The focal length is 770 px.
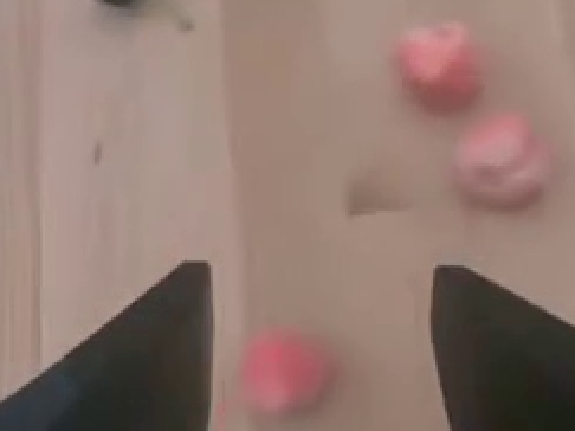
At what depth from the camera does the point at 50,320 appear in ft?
1.080

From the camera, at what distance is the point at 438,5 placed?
1.038 feet

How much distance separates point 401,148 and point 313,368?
0.092m

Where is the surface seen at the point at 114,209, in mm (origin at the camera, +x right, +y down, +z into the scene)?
(-75, -3, 334)

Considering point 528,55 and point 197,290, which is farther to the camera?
point 528,55

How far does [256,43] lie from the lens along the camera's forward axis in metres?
0.334

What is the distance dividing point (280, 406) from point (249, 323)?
0.142 ft

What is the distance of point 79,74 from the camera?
0.356m

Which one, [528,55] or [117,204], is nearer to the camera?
[528,55]

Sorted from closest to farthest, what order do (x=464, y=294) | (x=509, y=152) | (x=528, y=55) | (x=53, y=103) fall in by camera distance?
(x=464, y=294) → (x=509, y=152) → (x=528, y=55) → (x=53, y=103)

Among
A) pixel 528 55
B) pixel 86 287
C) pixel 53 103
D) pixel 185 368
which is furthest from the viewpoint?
pixel 53 103

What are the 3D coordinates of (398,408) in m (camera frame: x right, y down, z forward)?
(0.040, 0.069, 0.283)

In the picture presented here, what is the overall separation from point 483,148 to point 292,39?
4.06 inches

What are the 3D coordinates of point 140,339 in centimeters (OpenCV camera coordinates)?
(-1.5, 1.2, 7.7)

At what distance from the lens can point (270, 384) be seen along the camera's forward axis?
0.894 feet

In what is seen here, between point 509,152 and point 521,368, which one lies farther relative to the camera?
point 509,152

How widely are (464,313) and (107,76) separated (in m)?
0.284

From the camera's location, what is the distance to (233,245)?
1.033 feet

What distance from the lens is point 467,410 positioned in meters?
0.099

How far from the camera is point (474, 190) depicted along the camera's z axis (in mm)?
283

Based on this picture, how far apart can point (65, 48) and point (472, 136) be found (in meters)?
0.199

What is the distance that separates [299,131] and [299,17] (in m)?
0.052

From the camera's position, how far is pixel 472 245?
29.0cm
